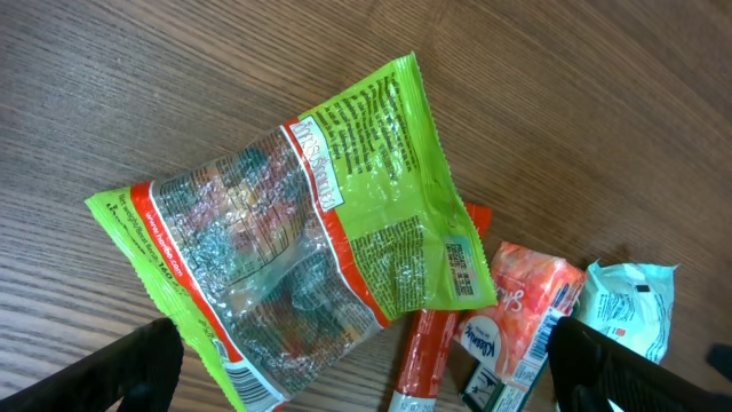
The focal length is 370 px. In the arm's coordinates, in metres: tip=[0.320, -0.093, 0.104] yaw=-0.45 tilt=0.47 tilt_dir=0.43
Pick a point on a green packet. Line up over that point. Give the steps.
Green packet: pixel (305, 239)
Spot straight below the gripper: (305, 255)
Error right in the picture ≈ 0.000 m
Error up in the picture ≈ 0.009 m
Picture right, in the arm's axes = (cos(yaw), sin(yaw)) = (cos(-0.45), sin(-0.45)) = (0.900, -0.435)
Picture up, in the arm's axes = (-sin(yaw), cos(yaw)) = (0.435, 0.900)
Move = error right × picture right + error up × picture up = 0.000 × (0.900, -0.435) + 0.009 × (0.435, 0.900) = (0.004, 0.008) m
Goal = tip + move = (0.320, -0.093) + (0.004, 0.008) = (0.324, -0.085) m
Distance to move = √(0.004² + 0.008²) = 0.009 m
Lined up before the move (within 0.02 m)? 0.009 < 0.02, so yes
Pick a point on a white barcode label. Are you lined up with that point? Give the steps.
White barcode label: pixel (534, 355)
Spot straight below the gripper: (305, 255)
Error right in the picture ≈ 0.119 m
Error up in the picture ≈ -0.055 m
Picture right, in the arm's axes = (cos(yaw), sin(yaw)) = (cos(-0.45), sin(-0.45)) = (0.900, -0.435)
Picture up, in the arm's axes = (-sin(yaw), cos(yaw)) = (0.435, 0.900)
Move = error right × picture right + error up × picture up = 0.119 × (0.900, -0.435) + (-0.055) × (0.435, 0.900) = (0.083, -0.101) m
Goal = tip + move = (0.320, -0.093) + (0.083, -0.101) = (0.403, -0.194) m
Distance to move = √(0.083² + (-0.101)²) = 0.131 m
Lined up (within 0.02 m)? 0.131 ≥ 0.02, so no
